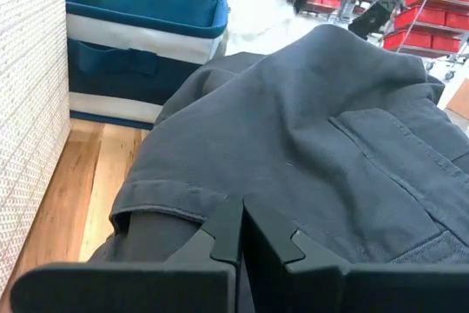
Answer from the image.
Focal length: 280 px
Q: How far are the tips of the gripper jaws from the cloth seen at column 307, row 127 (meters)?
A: Around 0.08 meters to the cloth seen at column 307, row 127.
